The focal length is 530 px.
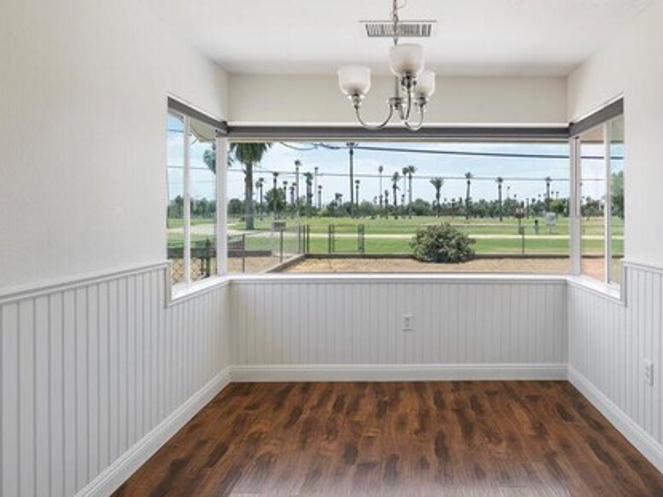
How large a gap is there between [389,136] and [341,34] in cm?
129

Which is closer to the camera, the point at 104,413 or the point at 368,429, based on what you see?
the point at 104,413

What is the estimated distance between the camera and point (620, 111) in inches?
128

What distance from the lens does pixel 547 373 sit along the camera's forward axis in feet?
13.8

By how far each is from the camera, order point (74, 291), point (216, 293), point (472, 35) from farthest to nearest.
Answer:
1. point (216, 293)
2. point (472, 35)
3. point (74, 291)

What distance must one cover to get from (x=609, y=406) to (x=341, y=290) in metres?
2.14

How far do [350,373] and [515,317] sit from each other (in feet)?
4.62

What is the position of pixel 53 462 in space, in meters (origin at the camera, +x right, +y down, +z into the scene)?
(-1.10, 0.86, 2.39)

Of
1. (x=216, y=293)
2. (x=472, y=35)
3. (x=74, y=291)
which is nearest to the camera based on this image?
(x=74, y=291)

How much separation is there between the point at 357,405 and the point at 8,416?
223cm

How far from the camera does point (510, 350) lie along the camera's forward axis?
4.25m

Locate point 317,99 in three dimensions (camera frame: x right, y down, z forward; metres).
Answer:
(-0.11, -1.23, 4.39)

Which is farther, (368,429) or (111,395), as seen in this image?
(368,429)

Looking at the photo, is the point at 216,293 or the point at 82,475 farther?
the point at 216,293

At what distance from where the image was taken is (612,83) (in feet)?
10.6

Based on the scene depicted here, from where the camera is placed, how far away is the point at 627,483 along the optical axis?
2566 millimetres

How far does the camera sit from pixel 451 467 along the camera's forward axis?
2854 millimetres

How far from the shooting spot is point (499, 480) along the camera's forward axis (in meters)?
2.69

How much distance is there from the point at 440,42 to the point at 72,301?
2.59 metres

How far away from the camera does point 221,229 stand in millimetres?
4640

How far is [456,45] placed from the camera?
3.47 meters

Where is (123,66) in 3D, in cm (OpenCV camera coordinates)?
(-106, -95, 289)

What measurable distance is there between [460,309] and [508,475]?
1.72m
